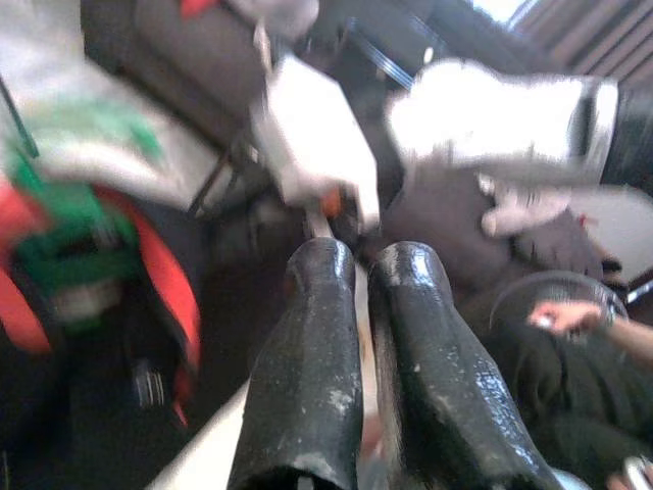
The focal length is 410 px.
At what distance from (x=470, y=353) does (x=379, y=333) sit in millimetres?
18

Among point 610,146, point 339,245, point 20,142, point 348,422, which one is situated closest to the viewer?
point 348,422

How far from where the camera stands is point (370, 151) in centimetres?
25.2

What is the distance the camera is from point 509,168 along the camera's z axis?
27.1 centimetres

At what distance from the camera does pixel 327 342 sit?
6.3 cm

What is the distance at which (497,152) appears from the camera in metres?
0.27

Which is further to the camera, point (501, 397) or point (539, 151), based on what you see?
point (539, 151)

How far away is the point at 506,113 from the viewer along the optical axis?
0.846 ft

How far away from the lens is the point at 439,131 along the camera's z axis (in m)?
0.26

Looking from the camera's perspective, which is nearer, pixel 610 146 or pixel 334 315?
pixel 334 315

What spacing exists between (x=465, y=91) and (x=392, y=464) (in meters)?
0.25

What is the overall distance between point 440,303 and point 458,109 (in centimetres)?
22.1

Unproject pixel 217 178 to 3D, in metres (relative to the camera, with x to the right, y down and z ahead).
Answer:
(-0.232, -0.157, 0.874)

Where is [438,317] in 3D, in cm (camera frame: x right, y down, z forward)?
(1.8, 1.1, 6.7)

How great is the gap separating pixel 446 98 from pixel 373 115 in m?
0.05

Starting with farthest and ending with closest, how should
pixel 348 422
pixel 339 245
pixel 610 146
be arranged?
pixel 610 146 > pixel 339 245 > pixel 348 422

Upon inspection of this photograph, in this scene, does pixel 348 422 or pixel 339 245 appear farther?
pixel 339 245

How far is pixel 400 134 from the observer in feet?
0.85

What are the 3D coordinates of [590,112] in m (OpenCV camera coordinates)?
(0.164, -0.087, 0.252)

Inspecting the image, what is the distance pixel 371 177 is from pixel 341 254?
0.15 m

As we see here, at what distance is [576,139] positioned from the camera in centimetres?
25.8

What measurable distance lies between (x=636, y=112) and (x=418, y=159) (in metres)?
0.13

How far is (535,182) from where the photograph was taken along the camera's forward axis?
0.28 metres
